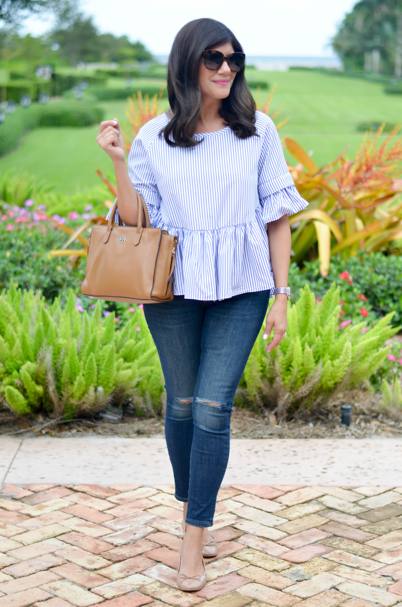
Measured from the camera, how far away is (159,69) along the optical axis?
176 feet

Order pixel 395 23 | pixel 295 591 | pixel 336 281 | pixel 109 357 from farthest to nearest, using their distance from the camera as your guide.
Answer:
pixel 395 23 > pixel 336 281 > pixel 109 357 > pixel 295 591

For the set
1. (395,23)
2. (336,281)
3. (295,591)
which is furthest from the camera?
(395,23)

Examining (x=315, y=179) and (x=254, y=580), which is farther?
(x=315, y=179)

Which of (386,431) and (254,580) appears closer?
(254,580)

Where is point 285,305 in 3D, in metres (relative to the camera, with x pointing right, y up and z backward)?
(0.28, -0.01, -2.15)

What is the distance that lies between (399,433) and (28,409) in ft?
6.43

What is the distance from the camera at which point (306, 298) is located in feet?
12.1

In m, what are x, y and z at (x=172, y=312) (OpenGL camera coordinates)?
(-0.09, -0.03, -2.11)

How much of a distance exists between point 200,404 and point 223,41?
1.17 m

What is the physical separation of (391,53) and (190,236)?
6632 cm

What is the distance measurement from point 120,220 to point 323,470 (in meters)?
1.54

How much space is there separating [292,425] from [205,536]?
4.42 ft

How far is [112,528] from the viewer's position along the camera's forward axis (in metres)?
2.42

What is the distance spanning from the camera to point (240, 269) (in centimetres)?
204

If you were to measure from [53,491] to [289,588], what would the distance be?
1.12m

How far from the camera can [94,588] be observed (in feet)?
6.69

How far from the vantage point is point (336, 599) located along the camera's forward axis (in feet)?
6.51

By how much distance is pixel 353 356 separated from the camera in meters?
3.56

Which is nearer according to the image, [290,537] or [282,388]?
[290,537]

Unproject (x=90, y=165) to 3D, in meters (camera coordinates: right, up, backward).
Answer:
(-2.75, 3.44, -16.00)

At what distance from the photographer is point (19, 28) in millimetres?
21828

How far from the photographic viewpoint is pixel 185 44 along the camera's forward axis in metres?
2.06
